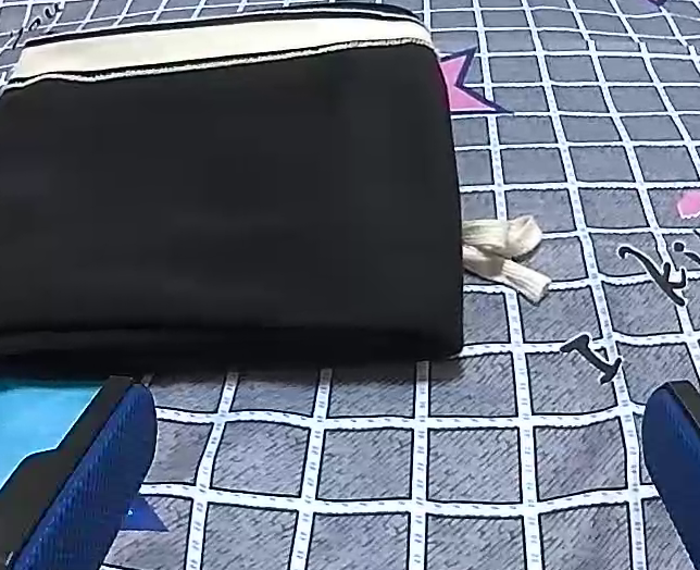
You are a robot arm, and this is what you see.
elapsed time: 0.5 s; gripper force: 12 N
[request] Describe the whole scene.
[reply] A folded black fabric item with a cream band lies on a grey cloth with a white grid pattern, and cream cord-like ends stick out from its right side. The cloth also has printed letters and pink shapes. Two blue and black gripper fingers show at the lower left and right edges.
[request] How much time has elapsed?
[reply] 0.5 s
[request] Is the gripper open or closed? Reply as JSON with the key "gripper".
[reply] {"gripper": "open"}
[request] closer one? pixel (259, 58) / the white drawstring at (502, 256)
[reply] the white drawstring at (502, 256)
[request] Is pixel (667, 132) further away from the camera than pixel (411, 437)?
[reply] yes
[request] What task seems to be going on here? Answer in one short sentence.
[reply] The gripper seems to be handling or folding a piece of clothing.
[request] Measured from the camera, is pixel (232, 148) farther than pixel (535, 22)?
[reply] no
